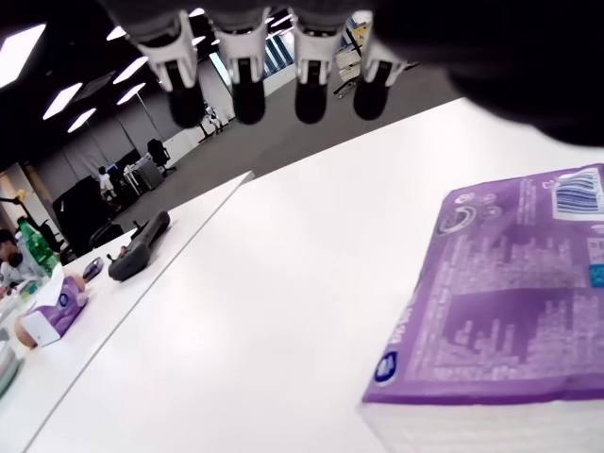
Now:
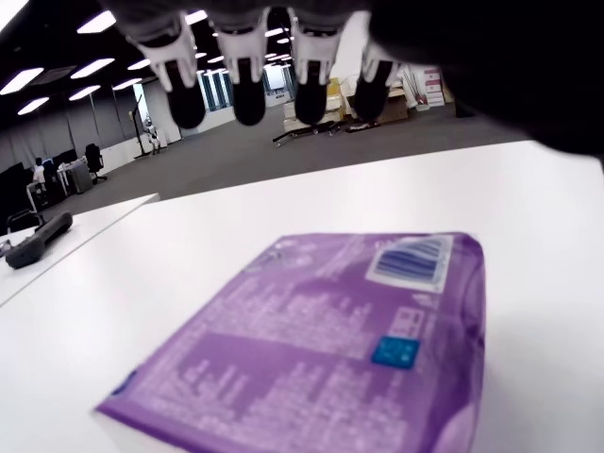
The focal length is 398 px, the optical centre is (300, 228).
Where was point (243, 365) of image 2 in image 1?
[504, 316]
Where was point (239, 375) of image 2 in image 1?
[505, 325]
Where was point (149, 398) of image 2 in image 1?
[430, 371]
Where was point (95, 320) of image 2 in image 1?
[243, 311]
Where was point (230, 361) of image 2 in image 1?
[491, 316]
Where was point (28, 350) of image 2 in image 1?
[174, 360]
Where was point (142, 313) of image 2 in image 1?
[294, 292]
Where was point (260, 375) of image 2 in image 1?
[522, 319]
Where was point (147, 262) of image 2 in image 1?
[275, 241]
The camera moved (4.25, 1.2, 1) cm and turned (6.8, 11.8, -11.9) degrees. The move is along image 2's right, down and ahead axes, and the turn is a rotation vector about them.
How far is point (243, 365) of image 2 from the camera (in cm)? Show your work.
In image 1: (504, 316)
Lens distortion: too large to triangulate
Depth ≈ 9.0 cm
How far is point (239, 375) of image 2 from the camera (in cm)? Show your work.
In image 1: (505, 325)
Lens distortion: too large to triangulate
Depth ≈ 8.7 cm
